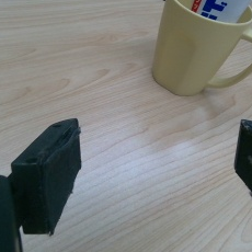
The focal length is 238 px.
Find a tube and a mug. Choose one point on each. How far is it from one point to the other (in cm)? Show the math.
Tube: pixel (221, 2), depth ~ 20.6 cm
Mug: pixel (194, 47), depth ~ 22.7 cm
Difference across the image ~ 3.8 cm
Depth difference = 22.7 - 20.6 = 2.1 cm
Total distance = sqrt(difference across the image**2 + depth difference**2) = sqrt(3.8**2 + 2.1**2) = 4.3 cm
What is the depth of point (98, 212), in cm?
18.8
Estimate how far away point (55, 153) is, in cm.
7.4
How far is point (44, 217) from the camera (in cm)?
7.0
